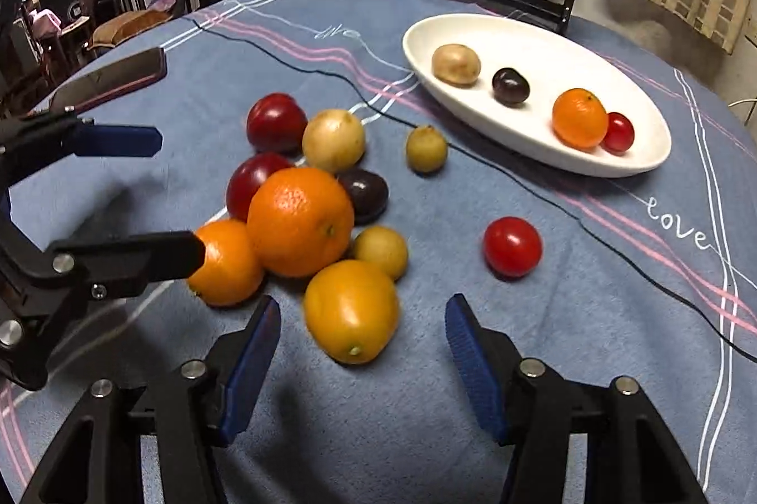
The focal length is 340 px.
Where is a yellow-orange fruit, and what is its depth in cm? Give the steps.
Location: (351, 310)
Edges: (337, 262), (367, 363)
Span in pixels = √((367 − 337)² + (363 − 262)²) = 105 px
Physical span ≈ 3.9 cm
Distance from the camera = focal length × physical span / span in pixels = 340 × 3.9 / 105 = 12.6 cm
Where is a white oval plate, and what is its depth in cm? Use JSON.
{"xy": [536, 36], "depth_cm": 31.4}
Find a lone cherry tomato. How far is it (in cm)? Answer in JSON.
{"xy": [512, 246], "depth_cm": 14.8}
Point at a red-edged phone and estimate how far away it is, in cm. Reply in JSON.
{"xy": [113, 76], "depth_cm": 28.5}
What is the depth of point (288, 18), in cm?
37.6
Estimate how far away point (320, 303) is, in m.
0.120
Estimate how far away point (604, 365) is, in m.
0.122
